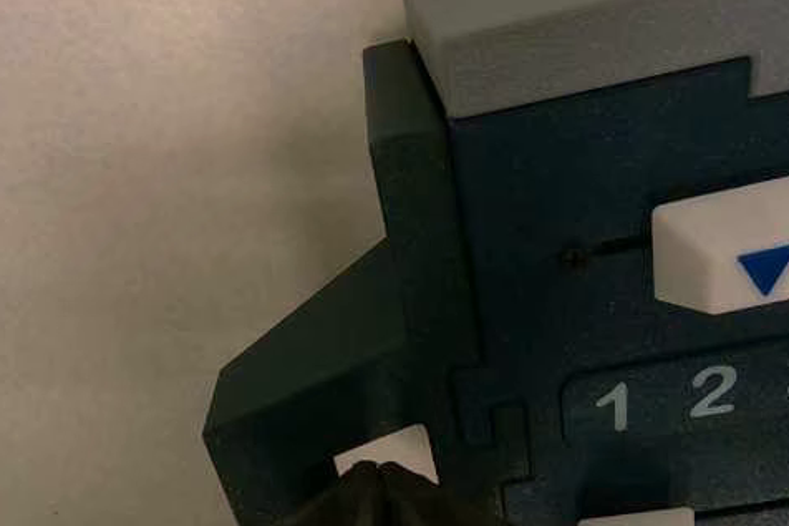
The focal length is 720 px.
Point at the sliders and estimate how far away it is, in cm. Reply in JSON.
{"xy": [738, 244], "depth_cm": 8.3}
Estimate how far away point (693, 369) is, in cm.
10.5
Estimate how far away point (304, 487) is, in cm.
12.5
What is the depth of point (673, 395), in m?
0.11
